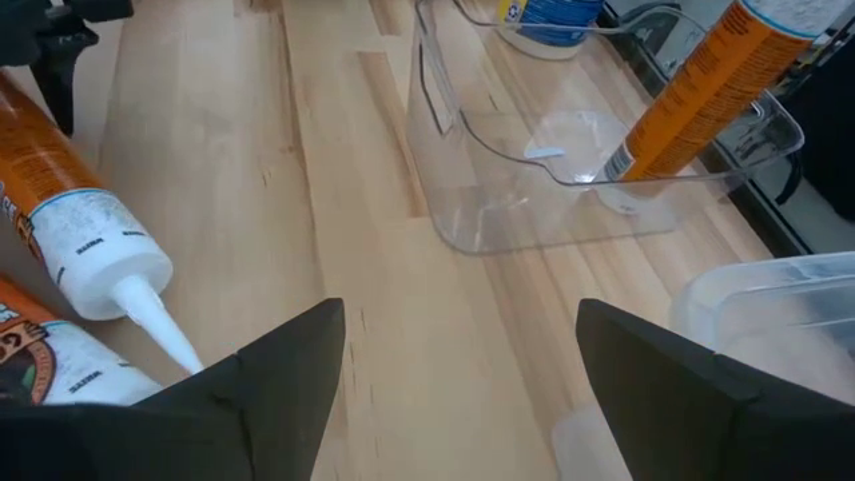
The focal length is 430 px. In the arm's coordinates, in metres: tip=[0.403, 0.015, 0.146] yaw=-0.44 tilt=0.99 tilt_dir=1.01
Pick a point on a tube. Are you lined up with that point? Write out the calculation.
Tube: at (108, 265)
Going straight down, the gripper lands at: (392, 440)
Offset right in the picture ≈ -0.145 m
Offset up in the picture ≈ 0.059 m
Picture right, in the arm's axes = (cos(yaw), sin(yaw)) = (cos(-0.44), sin(-0.44)) = (0.905, -0.426)
Picture up, in the arm's axes = (-sin(yaw), cos(yaw)) = (0.426, 0.905)
Move = offset right · picture right + offset up · picture up = -0.145 · (0.905, -0.426) + 0.059 · (0.426, 0.905) = (-0.106, 0.115) m
Target = tip + move = (0.403, 0.015) + (-0.106, 0.115) = (0.297, 0.130) m
Distance to move = √((-0.106)² + 0.115²) = 0.156 m
Lined up (within 0.02 m)? 0.156 ≥ 0.02, so no
